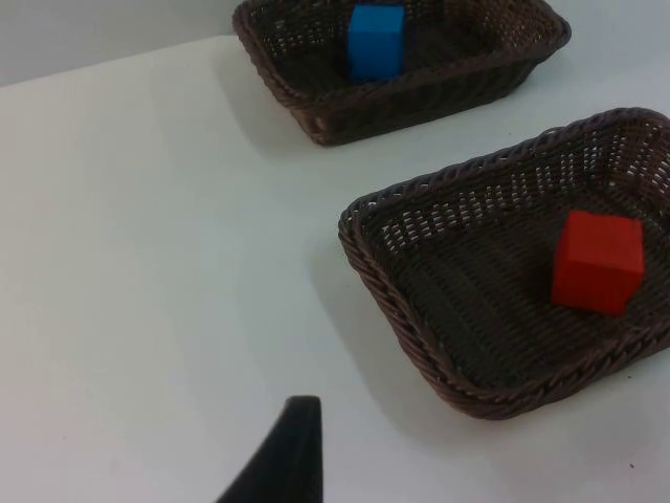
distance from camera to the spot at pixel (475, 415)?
365 millimetres.
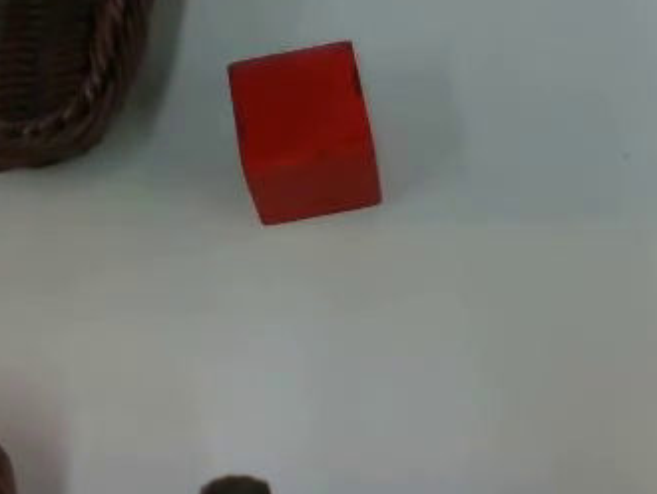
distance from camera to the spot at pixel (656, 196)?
475 millimetres.
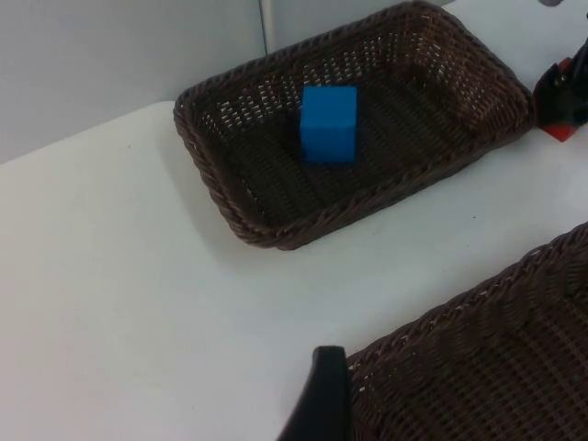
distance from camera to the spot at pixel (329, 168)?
536 millimetres.
